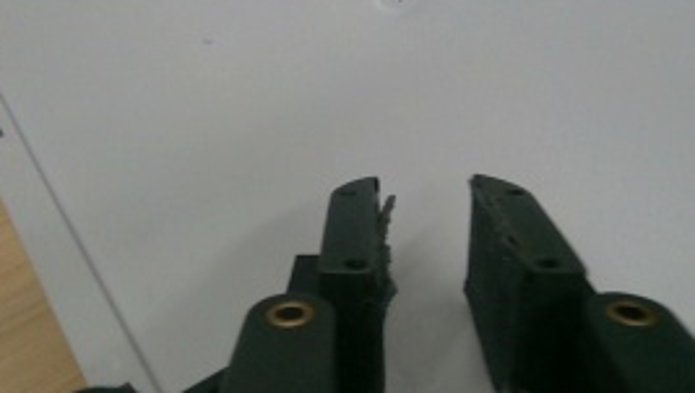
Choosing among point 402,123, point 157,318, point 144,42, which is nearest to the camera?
point 157,318

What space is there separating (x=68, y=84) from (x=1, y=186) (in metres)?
0.04

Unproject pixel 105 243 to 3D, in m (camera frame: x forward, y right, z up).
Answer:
(0.121, -0.051, -0.010)

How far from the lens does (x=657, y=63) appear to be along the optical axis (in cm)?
15.5

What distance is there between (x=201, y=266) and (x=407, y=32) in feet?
0.30

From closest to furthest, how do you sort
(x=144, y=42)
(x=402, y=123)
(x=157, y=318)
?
(x=157, y=318)
(x=402, y=123)
(x=144, y=42)

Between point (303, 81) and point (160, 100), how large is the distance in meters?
0.04

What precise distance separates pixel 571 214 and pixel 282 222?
0.06 metres

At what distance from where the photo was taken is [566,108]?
0.474ft

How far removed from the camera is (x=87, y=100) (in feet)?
0.48

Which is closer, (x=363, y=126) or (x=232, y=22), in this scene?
(x=363, y=126)

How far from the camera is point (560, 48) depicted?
15.9 cm

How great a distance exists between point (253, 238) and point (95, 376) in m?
0.04

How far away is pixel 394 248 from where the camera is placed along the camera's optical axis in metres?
0.11

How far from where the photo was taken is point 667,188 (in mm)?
128

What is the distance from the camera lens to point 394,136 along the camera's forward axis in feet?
0.43

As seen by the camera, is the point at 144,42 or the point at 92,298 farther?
the point at 144,42

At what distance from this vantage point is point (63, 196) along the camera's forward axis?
0.421ft

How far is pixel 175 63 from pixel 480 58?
8.4 centimetres

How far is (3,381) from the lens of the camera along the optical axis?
0.27 metres

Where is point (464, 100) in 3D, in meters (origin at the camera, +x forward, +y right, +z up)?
(0.146, 0.031, 0.025)

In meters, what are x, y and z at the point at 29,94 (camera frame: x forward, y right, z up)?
(0.148, -0.082, 0.026)

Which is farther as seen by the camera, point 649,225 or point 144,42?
point 144,42
